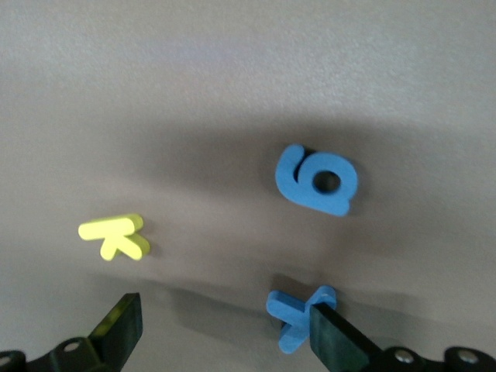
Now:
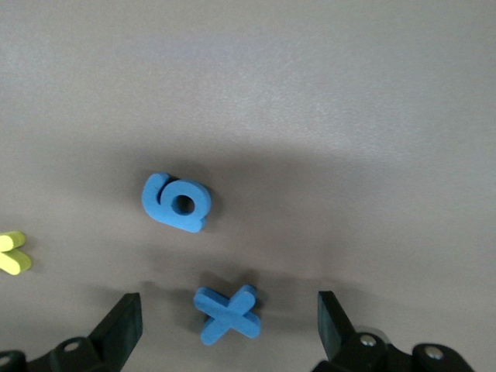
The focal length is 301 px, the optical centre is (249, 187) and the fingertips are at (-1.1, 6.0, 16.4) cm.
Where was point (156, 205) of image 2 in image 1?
[292, 183]
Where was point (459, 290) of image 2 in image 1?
out of view
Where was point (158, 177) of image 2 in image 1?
[296, 149]
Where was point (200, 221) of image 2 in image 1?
[347, 201]
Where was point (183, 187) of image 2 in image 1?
[326, 160]
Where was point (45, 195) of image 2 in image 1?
[163, 175]
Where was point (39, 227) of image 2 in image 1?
[156, 209]
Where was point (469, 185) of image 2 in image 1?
out of view
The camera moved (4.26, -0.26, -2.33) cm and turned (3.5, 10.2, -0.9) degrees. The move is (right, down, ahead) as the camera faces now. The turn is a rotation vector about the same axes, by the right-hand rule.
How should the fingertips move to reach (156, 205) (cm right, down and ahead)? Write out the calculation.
Same point in image 1: (292, 183)
Lens distortion: small
With the camera's turn undone = (292, 183) rotated by (-3.5, -10.2, 0.9) degrees = (238, 202)
Disparity in x = 238 - 156 = 82 px
Pixels from centre = 238 - 249 = -11 px
Depth = (focal length · move right - pixels from centre · move ahead) / disparity = (301 · 4.26 - (-11) · (-2.33)) / 82 = (1282.26 - 25.63) / 82 = 1256.63 / 82 = 15.3 cm
Right of the camera = (x - centre x) · depth / focal length = (156 - 249) · 15.3 / 301 = -4.7 cm
Down from the camera = (y - centre y) · depth / focal length = (205 - 187) · 15.3 / 301 = 0.9 cm
Offset = (right, down, depth) - fingertips = (-4.7, 0.9, 15.3) - (-1.1, 6.0, 16.4) = (-3.6, -5.1, -1.1) cm
Between the fingers? no
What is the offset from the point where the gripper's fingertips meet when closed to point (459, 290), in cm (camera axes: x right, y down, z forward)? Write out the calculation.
Same point in image 1: out of view, so can't triangulate
Estimated depth ≈ 16.0 cm
Right of the camera ≈ 11.3 cm
Down from the camera ≈ 5.6 cm
Offset = (right, down, depth) - fingertips = (11.3, 5.6, 16.0) - (-1.1, 6.0, 16.4) = (12.4, -0.4, -0.4) cm
Between the fingers? no
